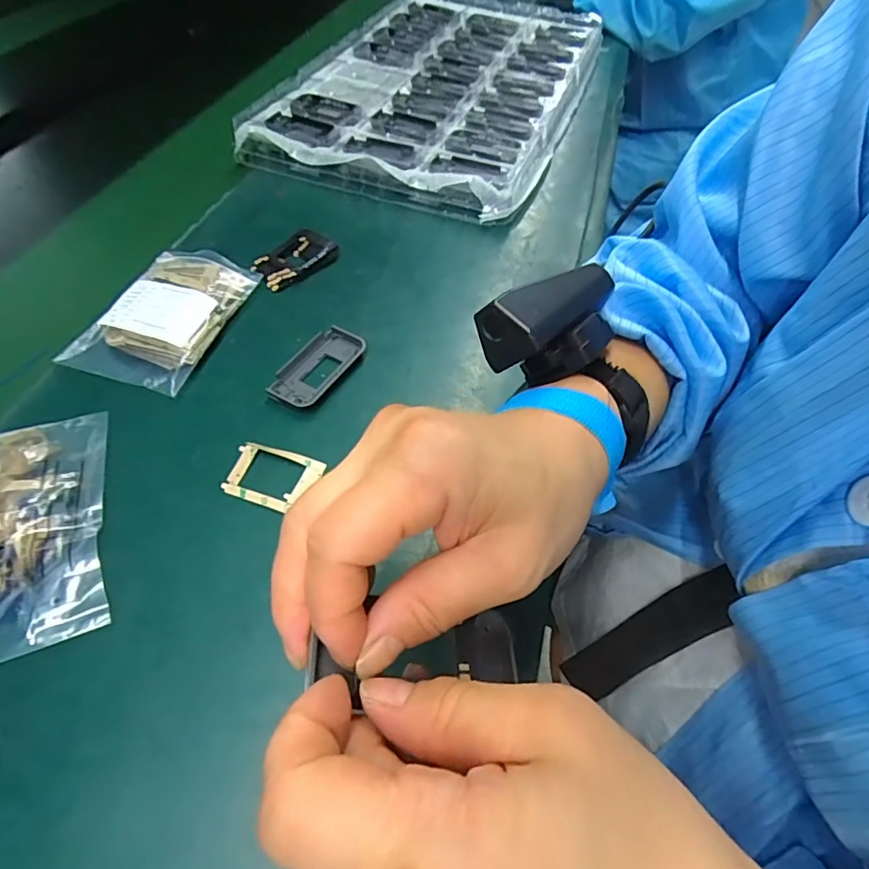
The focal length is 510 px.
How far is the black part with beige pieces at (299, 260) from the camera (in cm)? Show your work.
Edges: (266, 287), (335, 242)
True size ≈ 7.0 cm
Size in the image = √((335 − 266)² + (287 − 242)²) = 82 px
Distance = focal length × true size ÷ size in the image = 510 × 7.0 ÷ 82 = 43.5 cm
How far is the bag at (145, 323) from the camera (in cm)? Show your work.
Edges: (55, 361), (260, 276)
True size ≈ 16.6 cm
Size in the image = √((260 − 55)² + (361 − 276)²) = 222 px
Distance = focal length × true size ÷ size in the image = 510 × 16.6 ÷ 222 = 38.1 cm
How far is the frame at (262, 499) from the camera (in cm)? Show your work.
Edges: (239, 447), (321, 476)
True size ≈ 5.4 cm
Size in the image = √((321 − 239)² + (476 − 447)²) = 87 px
Distance = focal length × true size ÷ size in the image = 510 × 5.4 ÷ 87 = 31.7 cm
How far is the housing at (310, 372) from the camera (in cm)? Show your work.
Edges: (351, 332), (283, 403)
True size ≈ 7.1 cm
Size in the image = √((351 − 283)² + (403 − 332)²) = 98 px
Distance = focal length × true size ÷ size in the image = 510 × 7.1 ÷ 98 = 36.9 cm
